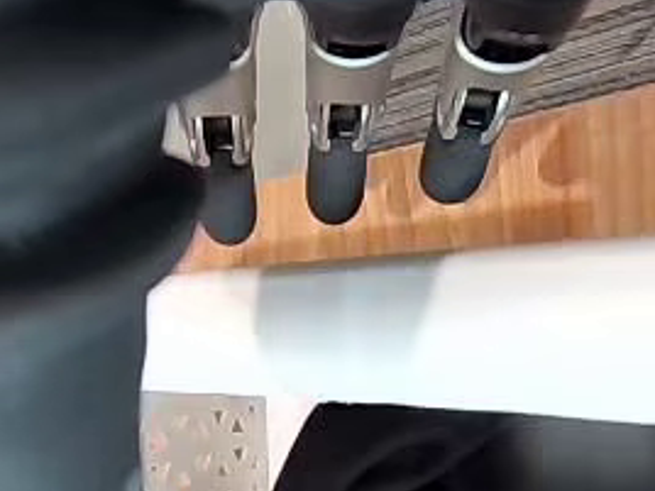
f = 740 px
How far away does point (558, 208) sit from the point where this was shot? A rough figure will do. 7 inches
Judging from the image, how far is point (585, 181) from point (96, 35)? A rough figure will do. 6 inches
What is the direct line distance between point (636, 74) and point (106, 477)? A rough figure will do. 24 inches
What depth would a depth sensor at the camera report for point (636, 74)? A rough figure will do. 23 inches
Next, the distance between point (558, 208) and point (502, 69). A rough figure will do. 2 inches
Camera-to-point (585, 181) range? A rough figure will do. 7 inches
